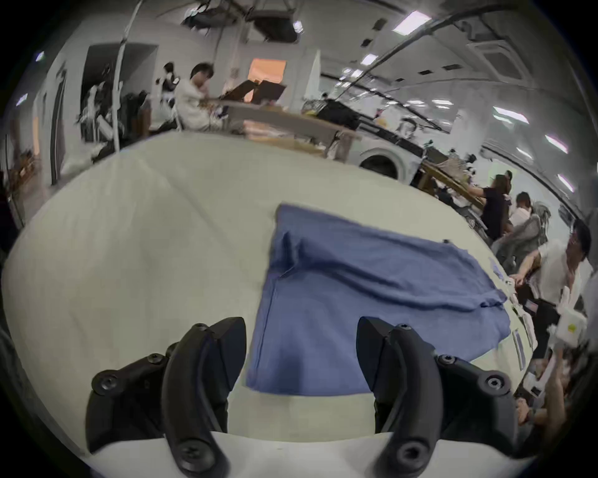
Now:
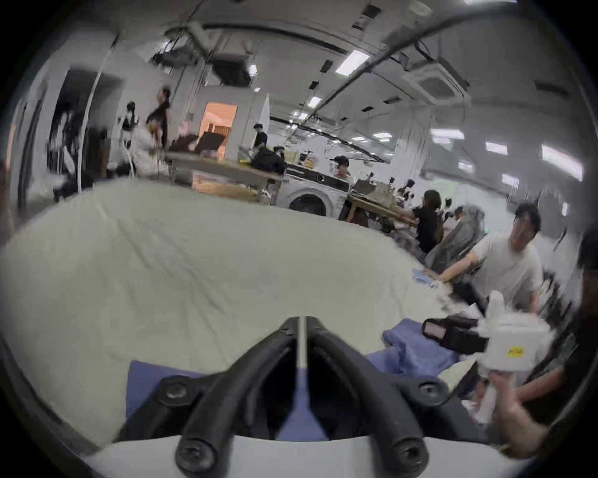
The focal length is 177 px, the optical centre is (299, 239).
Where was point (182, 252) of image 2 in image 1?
[272, 216]
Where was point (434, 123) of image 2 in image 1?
[497, 100]
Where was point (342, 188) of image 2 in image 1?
[416, 153]
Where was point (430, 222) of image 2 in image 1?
[498, 207]
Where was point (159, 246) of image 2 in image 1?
[235, 206]
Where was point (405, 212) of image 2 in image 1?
[473, 190]
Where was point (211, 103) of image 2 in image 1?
[257, 59]
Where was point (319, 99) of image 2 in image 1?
[373, 57]
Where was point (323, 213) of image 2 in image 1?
[395, 177]
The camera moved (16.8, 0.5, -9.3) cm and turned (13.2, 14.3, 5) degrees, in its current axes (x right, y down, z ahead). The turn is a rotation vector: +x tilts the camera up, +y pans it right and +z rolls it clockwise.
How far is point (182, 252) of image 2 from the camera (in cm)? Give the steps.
Same point in image 1: (272, 216)
Lens distortion: too large to triangulate
Estimated depth ≈ 38.7 cm
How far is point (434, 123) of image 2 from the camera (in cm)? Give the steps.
Same point in image 1: (497, 100)
Lens distortion: too large to triangulate
Estimated depth ≈ 478.2 cm
